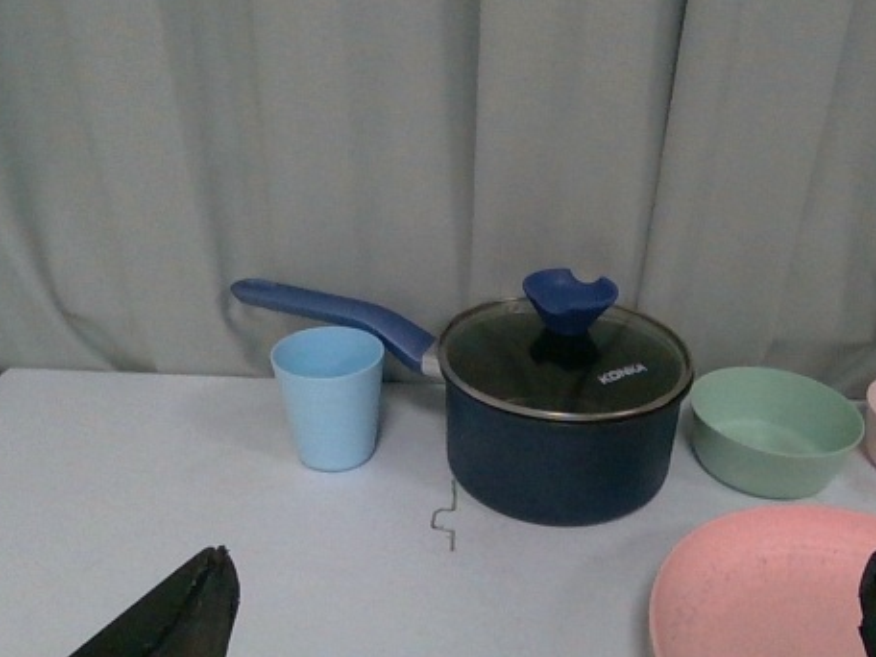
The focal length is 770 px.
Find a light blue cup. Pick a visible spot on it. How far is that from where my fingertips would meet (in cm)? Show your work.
Where the fingertips would meet: pixel (530, 555), depth ≈ 10.2 cm
Light blue cup: pixel (312, 362), depth ≈ 55.5 cm
Ahead = object depth - fingertip depth = 55.5 - 10.2 = 45.3 cm
Right of the fingertips ≈ -11.8 cm
Down from the fingertips ≈ -4.4 cm
Total distance = sqrt(ahead^2 + right^2 + down^2) = sqrt(45.3^2 + (-11.8)^2 + (-4.4)^2) = 47.0 cm
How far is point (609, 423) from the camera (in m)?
0.453
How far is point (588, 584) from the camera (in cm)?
45.7
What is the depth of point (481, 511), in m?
0.515
